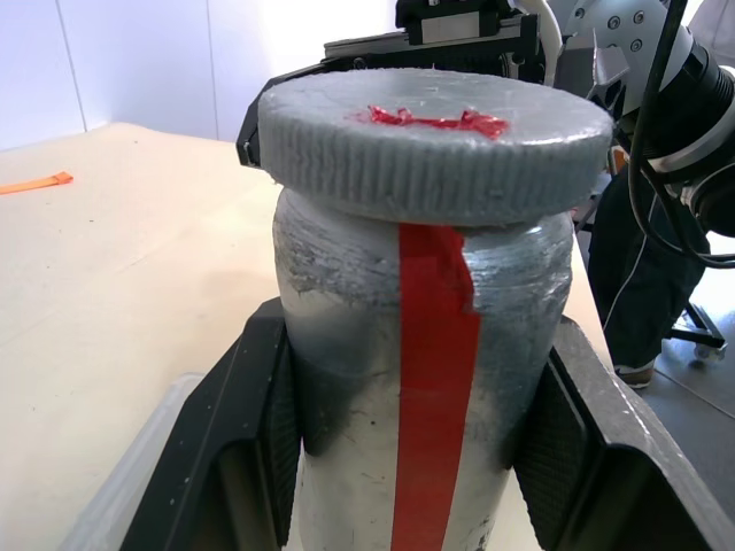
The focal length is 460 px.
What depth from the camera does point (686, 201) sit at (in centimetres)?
26.9

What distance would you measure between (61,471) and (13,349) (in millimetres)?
118

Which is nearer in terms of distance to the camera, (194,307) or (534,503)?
(534,503)

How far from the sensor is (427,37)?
13.3cm

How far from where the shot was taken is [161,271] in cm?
38.5

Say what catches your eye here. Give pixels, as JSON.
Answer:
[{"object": "grey ridged lid", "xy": [433, 138]}]

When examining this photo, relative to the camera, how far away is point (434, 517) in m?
0.076

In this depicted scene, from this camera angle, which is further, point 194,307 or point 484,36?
point 194,307

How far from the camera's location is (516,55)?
0.439 feet

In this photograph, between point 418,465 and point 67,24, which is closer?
point 418,465

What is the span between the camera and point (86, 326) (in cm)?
31.6

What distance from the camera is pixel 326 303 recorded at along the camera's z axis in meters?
0.061

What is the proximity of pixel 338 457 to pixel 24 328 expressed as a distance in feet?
1.088

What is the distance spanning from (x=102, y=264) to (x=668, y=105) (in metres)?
0.423

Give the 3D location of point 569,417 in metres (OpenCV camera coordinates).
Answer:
(0.027, 0.019, 0.062)

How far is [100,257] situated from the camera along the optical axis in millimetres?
399

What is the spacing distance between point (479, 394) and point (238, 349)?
37mm

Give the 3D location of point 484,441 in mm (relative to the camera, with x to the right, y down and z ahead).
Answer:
(17, 25, 69)
